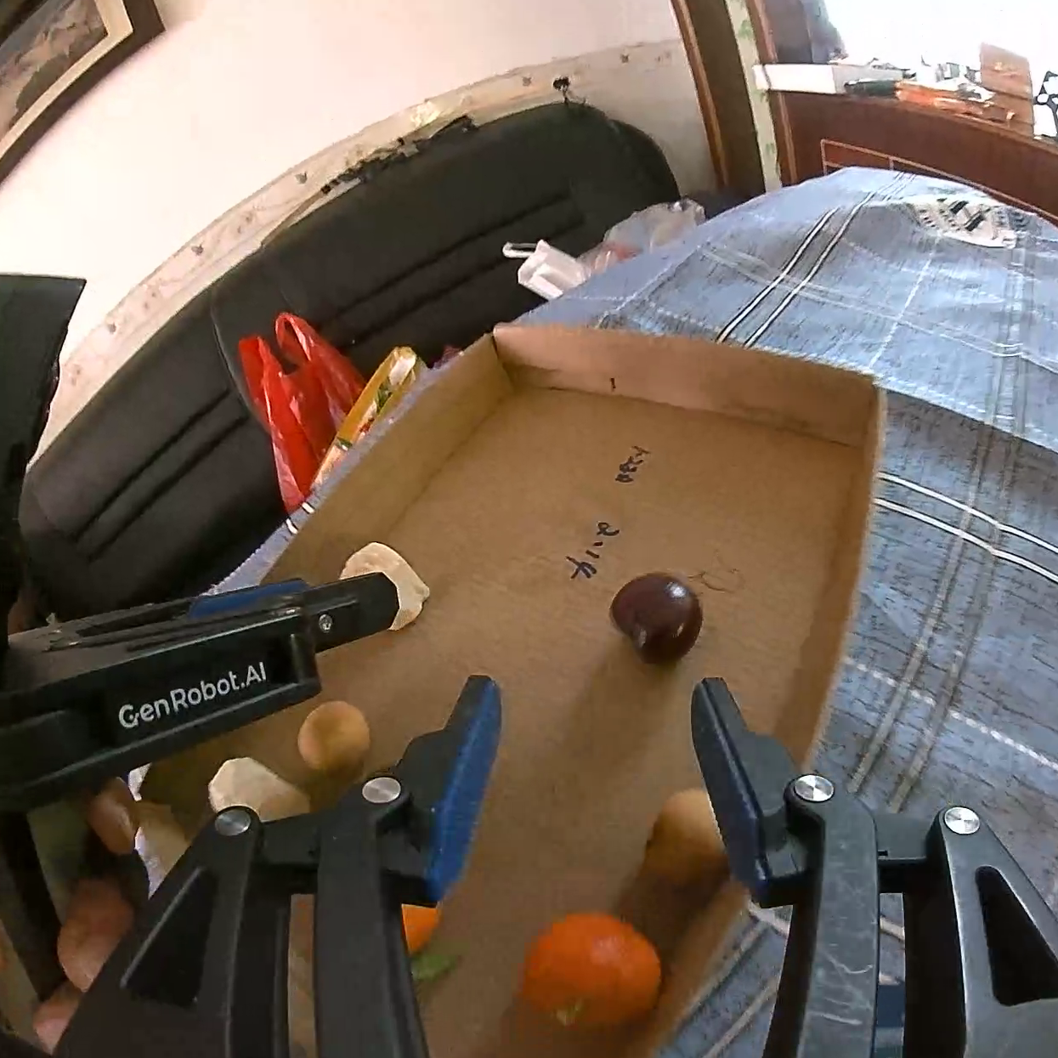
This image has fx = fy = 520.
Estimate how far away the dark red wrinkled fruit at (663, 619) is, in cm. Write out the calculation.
Actual span: about 2.9 cm
Endpoints: (631, 579), (688, 650)
Span in pixels = sqrt((688 - 631)^2 + (650 - 579)^2) = 91 px
Distance = focal length * actual span / span in pixels = 520 * 2.9 / 91 = 16.6 cm
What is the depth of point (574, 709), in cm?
16.8
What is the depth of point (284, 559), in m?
0.199
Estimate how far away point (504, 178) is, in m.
0.866
